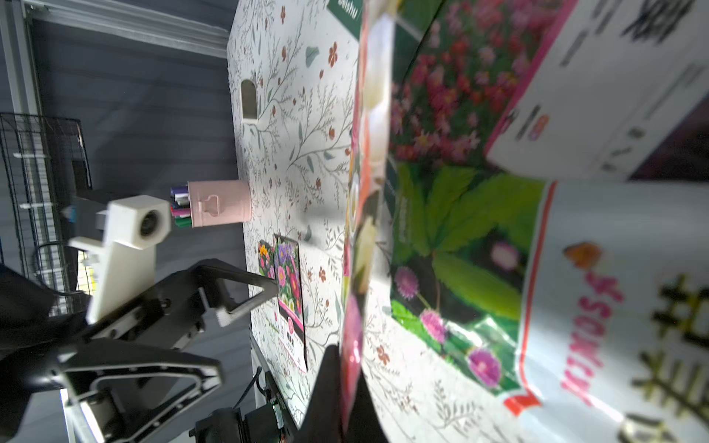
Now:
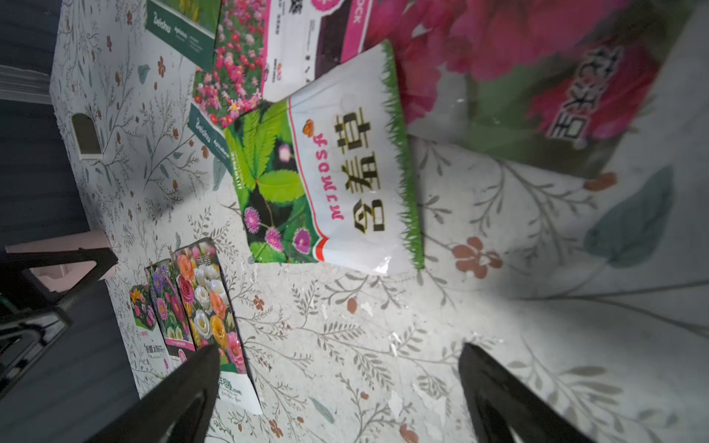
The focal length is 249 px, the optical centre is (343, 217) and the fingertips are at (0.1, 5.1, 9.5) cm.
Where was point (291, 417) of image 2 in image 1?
out of view
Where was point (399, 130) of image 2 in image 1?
out of view
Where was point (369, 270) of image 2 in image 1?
out of view
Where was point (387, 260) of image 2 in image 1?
out of view
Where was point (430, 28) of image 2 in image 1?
out of view
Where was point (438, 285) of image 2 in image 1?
out of view
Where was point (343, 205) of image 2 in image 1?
[602, 392]
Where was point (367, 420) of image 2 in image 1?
out of view
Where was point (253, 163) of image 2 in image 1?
[436, 231]
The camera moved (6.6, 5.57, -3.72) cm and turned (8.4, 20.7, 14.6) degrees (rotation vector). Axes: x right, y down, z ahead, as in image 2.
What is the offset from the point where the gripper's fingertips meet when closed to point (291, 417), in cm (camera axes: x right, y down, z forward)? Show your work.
Same point in image 1: out of view, so can't triangulate
Depth by eye: about 22.0 cm
Right of the camera: about -4.6 cm
Down from the camera: about 16.5 cm
Offset = (right, down, depth) - fingertips = (-4.6, 16.5, 22.0) - (0.1, 5.1, 9.5) = (-4.7, 11.4, 12.5) cm
If I closed now, would that point be between the fingertips? no
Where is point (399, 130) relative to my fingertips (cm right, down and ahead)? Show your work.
Same point in image 1: out of view, so can't triangulate
Depth by eye: about 12.0 cm
Right of the camera: about 2.7 cm
Down from the camera: about -3.9 cm
Offset = (right, down, depth) - fingertips = (2.7, -3.9, 12.0) - (0.1, 5.1, 9.5) = (2.6, -9.0, 2.5) cm
If I closed now, would that point be between the fingertips? no
